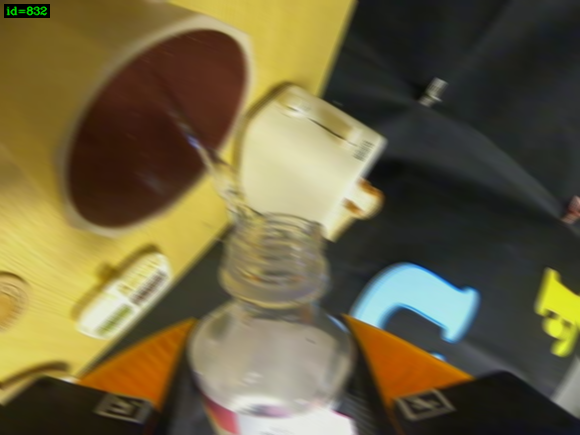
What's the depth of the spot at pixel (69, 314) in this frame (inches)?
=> 11.4 inches
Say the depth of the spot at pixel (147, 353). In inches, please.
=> 4.1 inches
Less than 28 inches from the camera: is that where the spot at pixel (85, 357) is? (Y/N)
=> Y
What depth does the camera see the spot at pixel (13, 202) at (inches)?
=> 6.1 inches
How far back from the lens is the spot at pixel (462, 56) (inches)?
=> 25.5 inches
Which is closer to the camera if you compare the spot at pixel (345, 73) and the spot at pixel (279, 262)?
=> the spot at pixel (279, 262)
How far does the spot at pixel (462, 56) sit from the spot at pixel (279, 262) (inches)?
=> 33.7 inches
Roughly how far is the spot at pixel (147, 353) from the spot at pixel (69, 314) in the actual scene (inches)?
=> 10.9 inches
